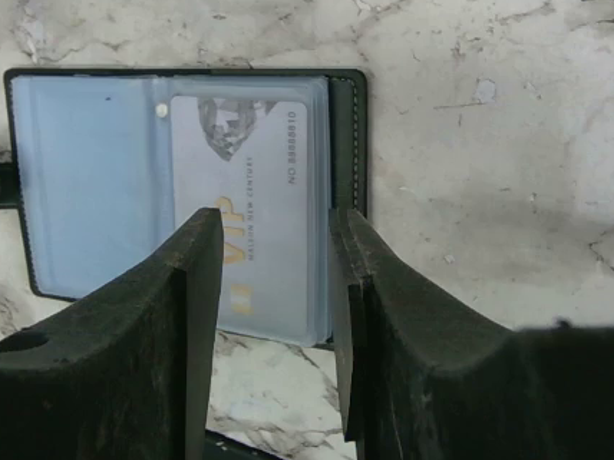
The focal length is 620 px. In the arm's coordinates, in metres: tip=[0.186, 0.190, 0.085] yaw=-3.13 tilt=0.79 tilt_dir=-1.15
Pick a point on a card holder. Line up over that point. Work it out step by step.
Card holder: at (145, 144)
Spot straight below the gripper: (359, 167)
Gap right in the image ≈ -0.085 m
Gap up in the image ≈ 0.004 m
Image right, in the arm's axes = (cos(yaw), sin(yaw)) = (cos(-3.13), sin(-3.13)) = (-1.000, -0.012)
Image up, in the arm's axes = (-sin(yaw), cos(yaw)) = (0.012, -1.000)
Move = gap right × image right + gap up × image up = -0.085 × (-1.000, -0.012) + 0.004 × (0.012, -1.000) = (0.085, -0.003) m
New position = tip + move = (0.186, 0.190) + (0.085, -0.003) = (0.271, 0.187) m
Distance to move = √(0.085² + (-0.003)²) = 0.085 m
Lined up before the move (within 0.02 m)? 0.085 ≥ 0.02, so no
